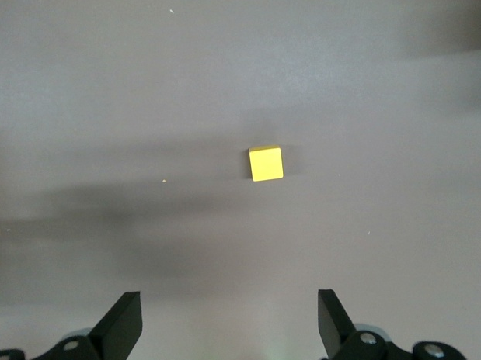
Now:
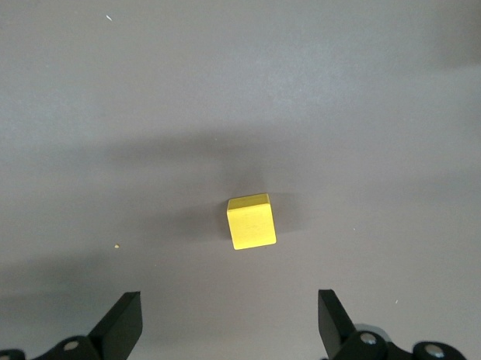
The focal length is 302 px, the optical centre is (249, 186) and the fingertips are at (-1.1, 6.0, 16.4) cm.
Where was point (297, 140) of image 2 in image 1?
[301, 106]
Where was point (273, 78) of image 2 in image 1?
[286, 60]
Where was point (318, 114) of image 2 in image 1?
[317, 88]
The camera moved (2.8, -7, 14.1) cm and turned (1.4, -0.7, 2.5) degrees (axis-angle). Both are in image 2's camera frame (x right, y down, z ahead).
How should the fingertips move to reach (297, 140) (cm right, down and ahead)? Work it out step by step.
Match in image 1: (301, 106)
Lens distortion: small
Corrected for the turn = (301, 106) rotated by (-1.4, 0.7, -2.5) degrees = (301, 111)
Parallax in y = 111 - 140 = -29 px
Pixels from centre = 111 - 186 = -75 px
Depth = (focal length × move down - pixels from centre × move ahead) / parallax = (302 × (-7) - (-75) × 14.1) / (-29) = (-2114 - (-1057.5)) / (-29) = -1056.5 / (-29) = 36.4 cm
Right of the camera = (x - centre x) × depth / focal length = (297 - 249) × 36.4 / 302 = 5.8 cm
Down from the camera = (y - centre y) × depth / focal length = (140 - 186) × 36.4 / 302 = -5.5 cm
From the fingertips = (right, down, depth) - fingertips = (5.8, -5.5, 36.4) - (-1.1, 6.0, 16.4) = (6.9, -11.5, 20.0) cm
Would closing now pinch that exact spot? no
